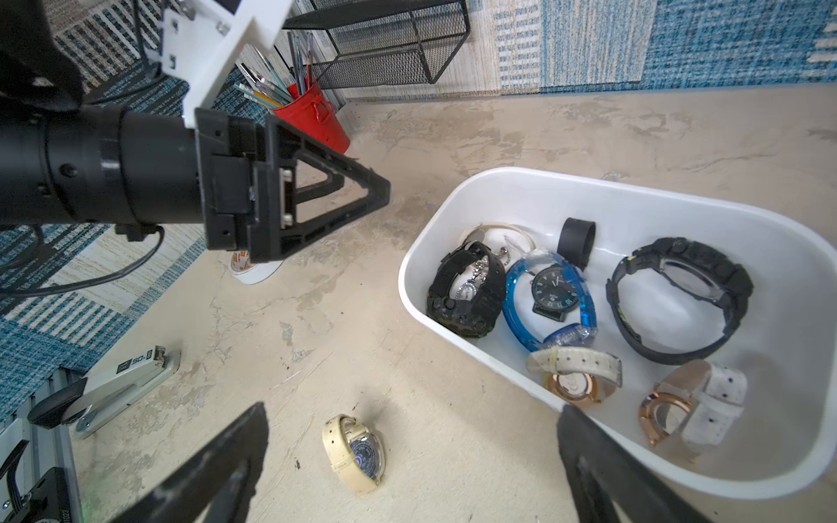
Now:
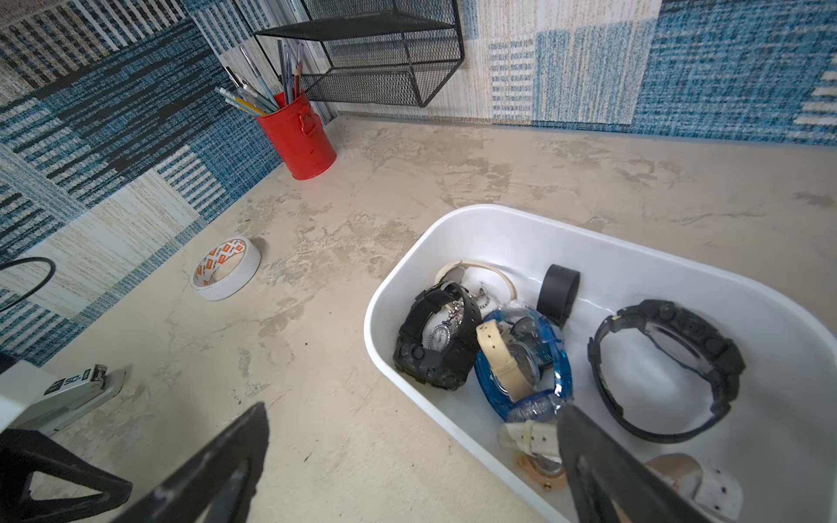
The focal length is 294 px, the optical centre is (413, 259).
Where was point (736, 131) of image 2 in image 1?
[749, 76]
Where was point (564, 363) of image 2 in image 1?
[587, 298]
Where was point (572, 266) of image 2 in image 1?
[587, 218]
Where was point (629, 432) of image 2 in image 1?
[646, 358]
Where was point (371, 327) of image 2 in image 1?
[405, 287]
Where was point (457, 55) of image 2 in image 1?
[462, 29]
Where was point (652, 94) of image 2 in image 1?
[662, 47]
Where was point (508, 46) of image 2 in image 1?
[513, 14]
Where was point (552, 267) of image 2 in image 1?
[568, 220]
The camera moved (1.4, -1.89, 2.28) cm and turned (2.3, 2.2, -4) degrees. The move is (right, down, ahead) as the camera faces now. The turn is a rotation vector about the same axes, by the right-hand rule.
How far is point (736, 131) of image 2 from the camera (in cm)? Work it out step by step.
Same point in image 1: (749, 76)
Lens distortion: small, but non-square pixels can throw off triangulation
Depth ≈ 33.9 cm
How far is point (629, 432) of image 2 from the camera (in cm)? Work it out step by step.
Same point in image 1: (646, 358)
Lens distortion: small, but non-square pixels can throw off triangulation
Depth ≈ 19.0 cm
